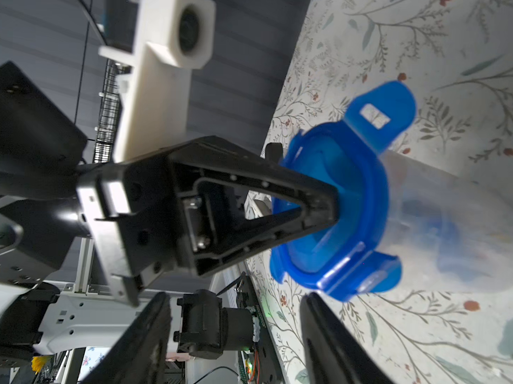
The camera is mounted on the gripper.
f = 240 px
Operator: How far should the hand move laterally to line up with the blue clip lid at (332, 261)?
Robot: Right by 42 millimeters.
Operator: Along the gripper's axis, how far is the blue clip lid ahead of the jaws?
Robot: Approx. 16 millimeters.
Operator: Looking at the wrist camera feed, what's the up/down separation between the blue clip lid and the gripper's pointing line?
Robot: Up by 6 millimeters.
